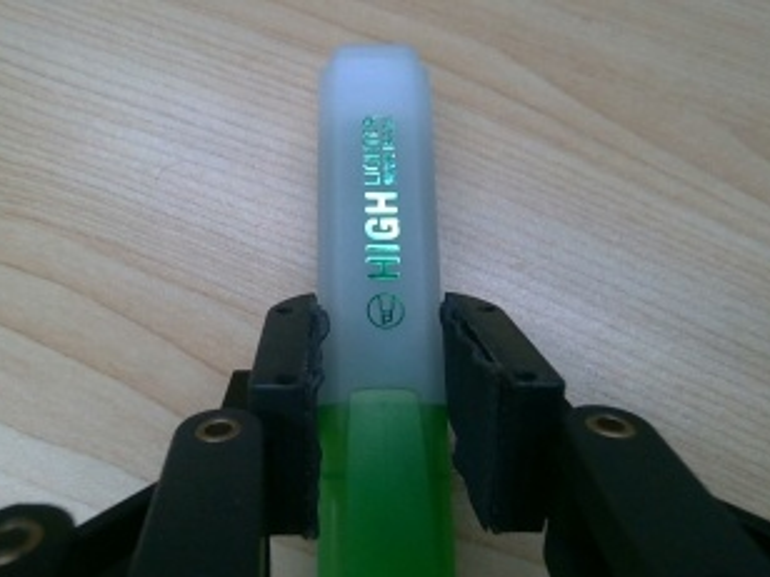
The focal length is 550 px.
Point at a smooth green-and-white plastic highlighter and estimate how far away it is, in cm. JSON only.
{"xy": [383, 430], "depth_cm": 8.3}
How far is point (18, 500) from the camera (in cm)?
11.2
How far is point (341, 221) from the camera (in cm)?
9.5
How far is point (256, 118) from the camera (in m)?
0.141
